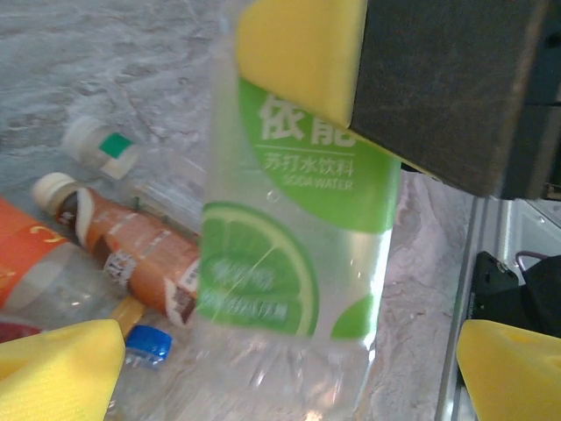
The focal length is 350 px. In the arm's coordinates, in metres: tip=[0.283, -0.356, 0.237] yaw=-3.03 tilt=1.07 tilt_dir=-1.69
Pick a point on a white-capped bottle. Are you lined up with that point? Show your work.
White-capped bottle: at (105, 145)
Going straight down, the gripper lands at: (284, 343)
Gap right in the image ≈ -0.099 m
Gap up in the image ≈ 0.182 m
Image right, in the arm's axes = (cos(yaw), sin(yaw)) = (cos(-3.03), sin(-3.03)) = (-0.994, -0.111)
Image up, in the arm's axes = (-sin(yaw), cos(yaw)) = (0.111, -0.994)
Move = gap right × image right + gap up × image up = -0.099 × (-0.994, -0.111) + 0.182 × (0.111, -0.994) = (0.119, -0.170) m
Target = tip + move = (0.283, -0.356) + (0.119, -0.170) = (0.402, -0.526) m
Length of the move = √(0.119² + (-0.170)²) = 0.208 m
Lined up (within 0.02 m)? 0.208 ≥ 0.02, so no
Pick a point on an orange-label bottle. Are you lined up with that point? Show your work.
Orange-label bottle: at (131, 254)
Going straight down, the gripper lands at: (284, 343)
Gap right in the image ≈ -0.057 m
Gap up in the image ≈ 0.088 m
Image right, in the arm's axes = (cos(yaw), sin(yaw)) = (cos(-3.03), sin(-3.03)) = (-0.994, -0.111)
Image up, in the arm's axes = (-sin(yaw), cos(yaw)) = (0.111, -0.994)
Move = gap right × image right + gap up × image up = -0.057 × (-0.994, -0.111) + 0.088 × (0.111, -0.994) = (0.066, -0.081) m
Target = tip + move = (0.283, -0.356) + (0.066, -0.081) = (0.349, -0.437) m
Length of the move = √(0.066² + (-0.081)²) = 0.104 m
Lined up (within 0.02 m)? 0.104 ≥ 0.02, so no
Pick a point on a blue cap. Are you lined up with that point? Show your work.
Blue cap: at (147, 344)
Going straight down, the gripper lands at: (284, 343)
Gap right in the image ≈ -0.034 m
Gap up in the image ≈ 0.030 m
Image right, in the arm's axes = (cos(yaw), sin(yaw)) = (cos(-3.03), sin(-3.03)) = (-0.994, -0.111)
Image up, in the arm's axes = (-sin(yaw), cos(yaw)) = (0.111, -0.994)
Move = gap right × image right + gap up × image up = -0.034 × (-0.994, -0.111) + 0.030 × (0.111, -0.994) = (0.037, -0.026) m
Target = tip + move = (0.283, -0.356) + (0.037, -0.026) = (0.320, -0.382) m
Length of the move = √(0.037² + (-0.026)²) = 0.045 m
Lined up (within 0.02 m)? 0.045 ≥ 0.02, so no
